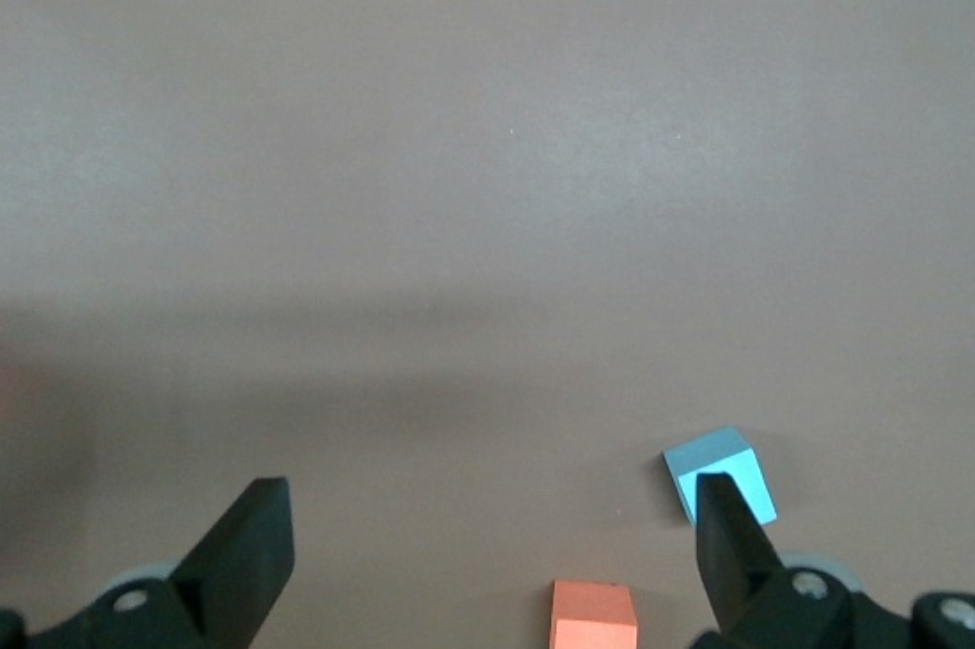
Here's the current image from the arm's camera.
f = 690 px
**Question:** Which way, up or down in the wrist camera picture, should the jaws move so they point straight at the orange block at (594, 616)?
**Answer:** down

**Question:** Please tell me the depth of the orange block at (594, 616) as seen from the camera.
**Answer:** about 20.9 inches

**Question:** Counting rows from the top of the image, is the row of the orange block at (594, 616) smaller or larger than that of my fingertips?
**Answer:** larger

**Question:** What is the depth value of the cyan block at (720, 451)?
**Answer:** about 20.9 inches

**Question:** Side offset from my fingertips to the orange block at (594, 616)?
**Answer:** right by 2.2 inches

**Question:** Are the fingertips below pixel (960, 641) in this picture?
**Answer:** no

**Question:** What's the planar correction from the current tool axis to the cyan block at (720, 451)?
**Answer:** right by 6.0 inches, down by 6.0 inches

